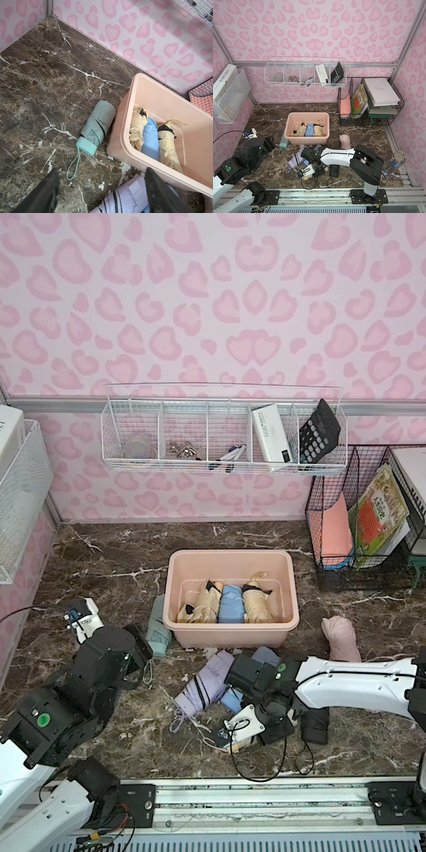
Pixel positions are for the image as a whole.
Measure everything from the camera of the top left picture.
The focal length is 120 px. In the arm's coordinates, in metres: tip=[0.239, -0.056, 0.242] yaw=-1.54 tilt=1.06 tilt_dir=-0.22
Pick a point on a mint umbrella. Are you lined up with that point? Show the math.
Mint umbrella: pixel (95, 127)
Where the gripper would land if lowered vertically: (61, 179)
Error right in the image ≈ 0.068 m
Error up in the image ≈ 0.117 m
Image right, in the arm's axes = (cos(yaw), sin(yaw)) = (cos(-1.54), sin(-1.54)) = (0.031, -1.000)
Image up, in the arm's axes = (-sin(yaw), cos(yaw)) = (1.000, 0.031)
Move = error right * image right + error up * image up = 0.068 * (0.031, -1.000) + 0.117 * (1.000, 0.031) = (0.119, -0.064) m
Target = tip + move = (0.239, -0.056) + (0.119, -0.064) = (0.358, -0.120) m
Length of the move = sqrt(0.119^2 + (-0.064)^2) = 0.135 m
Lined up (within 0.02 m)? 0.135 >= 0.02, so no
